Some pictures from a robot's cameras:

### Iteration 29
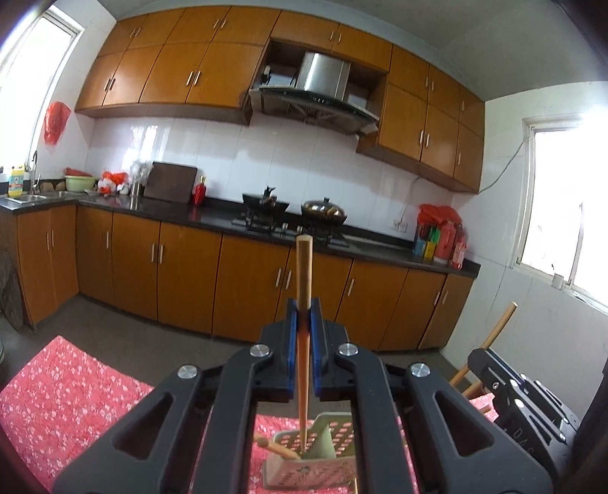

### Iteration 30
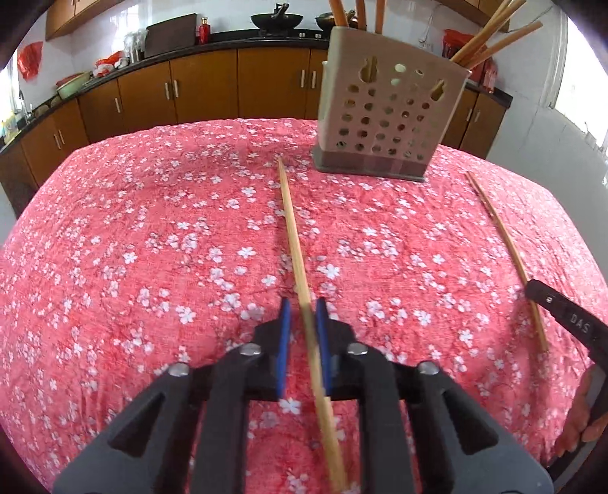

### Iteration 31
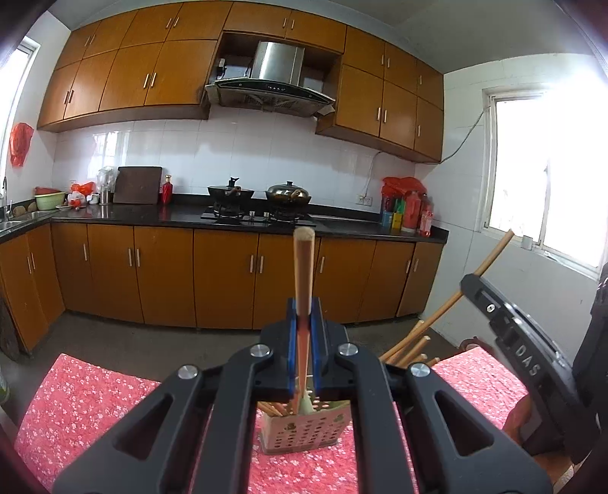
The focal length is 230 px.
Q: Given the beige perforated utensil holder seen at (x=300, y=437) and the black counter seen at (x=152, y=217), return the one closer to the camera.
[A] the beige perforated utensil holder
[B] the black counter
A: A
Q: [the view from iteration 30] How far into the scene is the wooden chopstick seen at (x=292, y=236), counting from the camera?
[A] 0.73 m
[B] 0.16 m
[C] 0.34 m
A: B
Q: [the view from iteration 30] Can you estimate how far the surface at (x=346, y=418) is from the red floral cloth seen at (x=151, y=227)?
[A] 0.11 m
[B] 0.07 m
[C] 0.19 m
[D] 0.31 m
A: C
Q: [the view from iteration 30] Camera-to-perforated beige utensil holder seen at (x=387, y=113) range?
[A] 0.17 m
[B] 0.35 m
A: A
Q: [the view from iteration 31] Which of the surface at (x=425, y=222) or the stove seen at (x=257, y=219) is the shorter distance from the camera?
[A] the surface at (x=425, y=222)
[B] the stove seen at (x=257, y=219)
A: B
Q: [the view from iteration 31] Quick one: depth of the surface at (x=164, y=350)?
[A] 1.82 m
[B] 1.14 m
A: B
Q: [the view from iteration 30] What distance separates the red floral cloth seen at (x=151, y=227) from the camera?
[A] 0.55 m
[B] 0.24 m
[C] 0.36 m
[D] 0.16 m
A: D
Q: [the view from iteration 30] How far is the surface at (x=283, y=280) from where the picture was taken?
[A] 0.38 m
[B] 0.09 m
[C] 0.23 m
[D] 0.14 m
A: D
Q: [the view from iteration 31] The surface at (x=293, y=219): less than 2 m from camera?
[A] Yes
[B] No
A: A
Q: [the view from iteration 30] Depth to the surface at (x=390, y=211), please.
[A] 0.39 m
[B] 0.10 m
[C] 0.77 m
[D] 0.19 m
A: D
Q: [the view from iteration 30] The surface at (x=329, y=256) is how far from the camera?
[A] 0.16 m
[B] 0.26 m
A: A
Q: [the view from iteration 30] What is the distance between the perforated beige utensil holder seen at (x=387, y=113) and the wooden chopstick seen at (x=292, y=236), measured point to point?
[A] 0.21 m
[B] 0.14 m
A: B
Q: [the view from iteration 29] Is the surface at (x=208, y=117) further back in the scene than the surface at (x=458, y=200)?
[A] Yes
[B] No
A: B
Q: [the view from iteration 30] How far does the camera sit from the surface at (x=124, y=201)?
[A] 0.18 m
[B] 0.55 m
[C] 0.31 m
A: A
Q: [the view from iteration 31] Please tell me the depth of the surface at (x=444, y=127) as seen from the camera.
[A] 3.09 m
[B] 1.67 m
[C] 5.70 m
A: B
